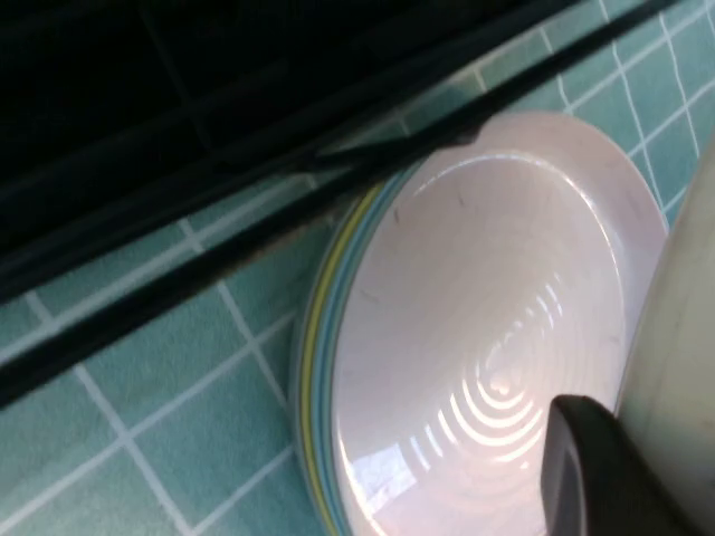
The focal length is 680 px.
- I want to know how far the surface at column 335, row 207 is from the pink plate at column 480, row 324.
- 7.6 centimetres
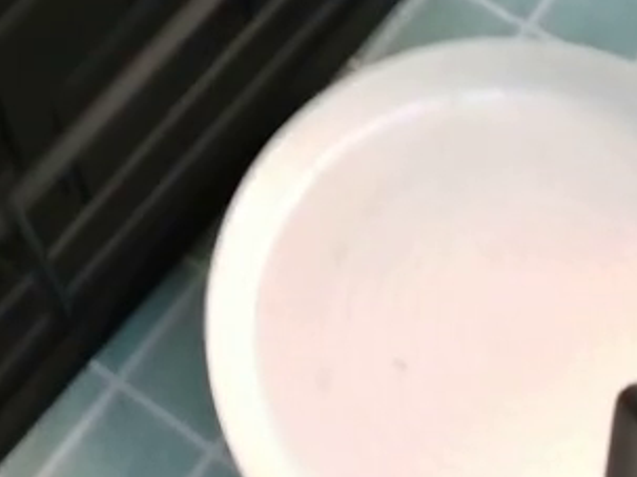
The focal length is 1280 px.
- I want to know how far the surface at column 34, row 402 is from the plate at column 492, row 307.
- 14.7 centimetres
